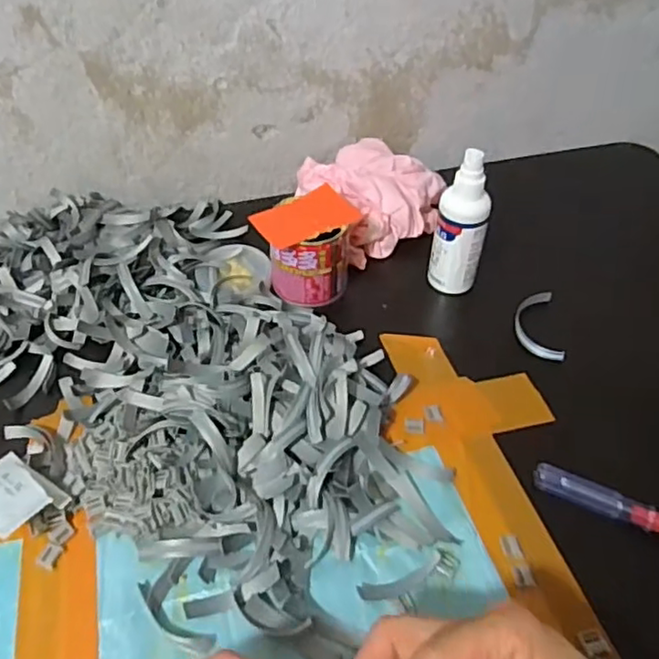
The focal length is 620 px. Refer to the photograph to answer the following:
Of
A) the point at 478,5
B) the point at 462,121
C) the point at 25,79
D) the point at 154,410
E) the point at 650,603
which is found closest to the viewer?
the point at 154,410

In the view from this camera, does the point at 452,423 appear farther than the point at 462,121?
No

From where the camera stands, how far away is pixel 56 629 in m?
0.35

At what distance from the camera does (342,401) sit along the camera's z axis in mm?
417

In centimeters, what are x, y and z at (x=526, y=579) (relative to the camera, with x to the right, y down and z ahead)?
(11.0, 13.7, 37.9)

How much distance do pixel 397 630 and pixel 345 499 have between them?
10.5 cm

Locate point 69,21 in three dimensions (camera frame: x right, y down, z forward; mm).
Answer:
(-210, -247, 453)

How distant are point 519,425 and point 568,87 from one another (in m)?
0.40

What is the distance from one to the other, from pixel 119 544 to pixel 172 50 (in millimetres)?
383

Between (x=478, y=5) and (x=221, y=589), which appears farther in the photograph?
(x=478, y=5)

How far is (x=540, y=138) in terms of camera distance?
693 mm

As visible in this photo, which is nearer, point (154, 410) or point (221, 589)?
point (221, 589)

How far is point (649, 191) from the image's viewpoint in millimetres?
717

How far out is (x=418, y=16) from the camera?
536 millimetres

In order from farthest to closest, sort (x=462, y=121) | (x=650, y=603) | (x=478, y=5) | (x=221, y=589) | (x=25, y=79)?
(x=650, y=603) > (x=462, y=121) > (x=478, y=5) > (x=25, y=79) > (x=221, y=589)

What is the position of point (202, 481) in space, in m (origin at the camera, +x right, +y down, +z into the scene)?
(-0.081, 0.093, 0.400)

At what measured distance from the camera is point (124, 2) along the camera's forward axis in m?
0.45

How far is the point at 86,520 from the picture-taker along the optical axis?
15.30 inches

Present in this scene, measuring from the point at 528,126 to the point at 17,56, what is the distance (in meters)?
0.52

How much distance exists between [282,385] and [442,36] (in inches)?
14.44

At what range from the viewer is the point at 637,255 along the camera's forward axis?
733 millimetres

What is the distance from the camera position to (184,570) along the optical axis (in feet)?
1.22

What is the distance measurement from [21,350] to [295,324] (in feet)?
0.71
